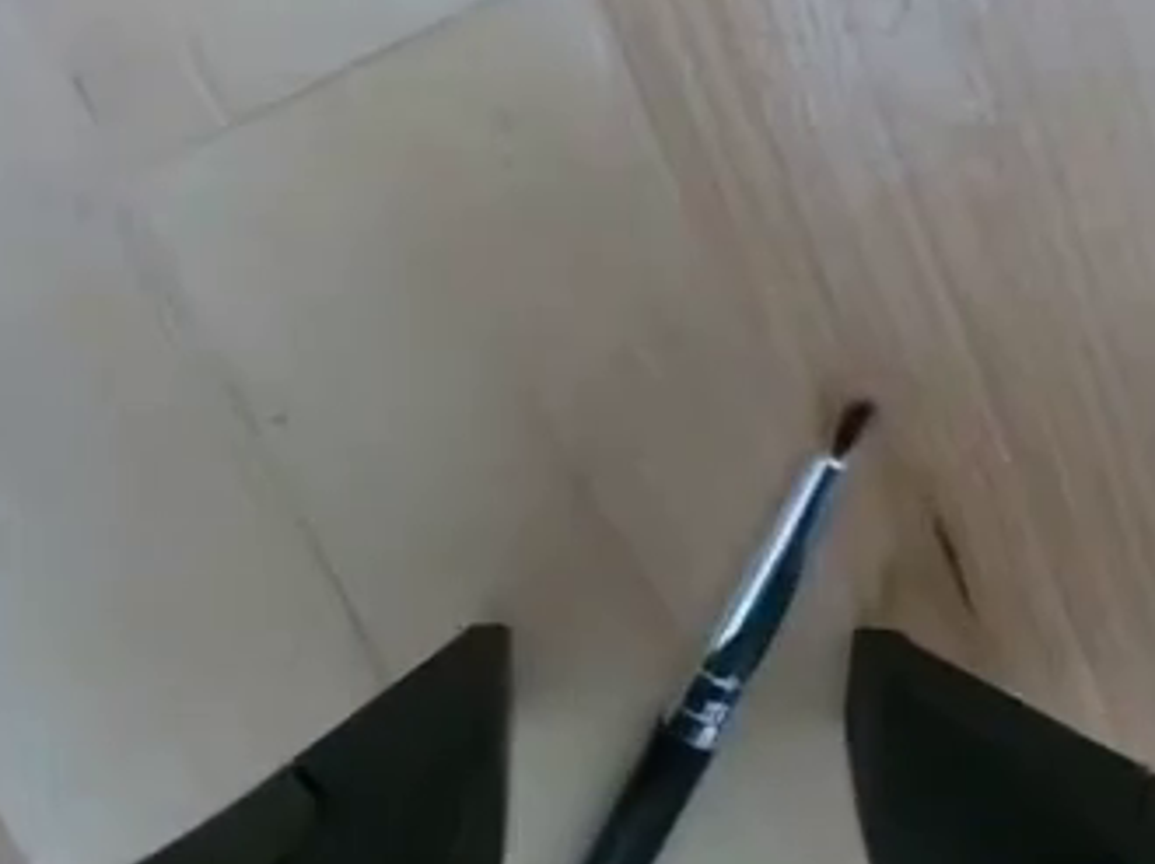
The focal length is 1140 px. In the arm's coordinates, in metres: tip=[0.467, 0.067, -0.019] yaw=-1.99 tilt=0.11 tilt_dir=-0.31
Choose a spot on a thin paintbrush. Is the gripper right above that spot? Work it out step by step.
Thin paintbrush: pixel (694, 722)
Where the gripper would land: (687, 675)
Gap right in the image ≈ 0.000 m
Gap up in the image ≈ -0.001 m
Image right, in the arm's axes = (cos(yaw), sin(yaw)) = (cos(-1.99), sin(-1.99)) = (-0.407, -0.913)
Image up, in the arm's axes = (-sin(yaw), cos(yaw)) = (0.913, -0.407)
Move = gap right * image right + gap up * image up = 0.000 * (-0.407, -0.913) + (-0.001) * (0.913, -0.407) = (-0.001, 0.000) m
Target = tip + move = (0.467, 0.067) + (-0.001, 0.000) = (0.466, 0.067) m
Distance to move = sqrt((-0.001)^2 + 0.000^2) = 0.001 m
Lined up (within 0.02 m)? 0.001 < 0.02, so yes
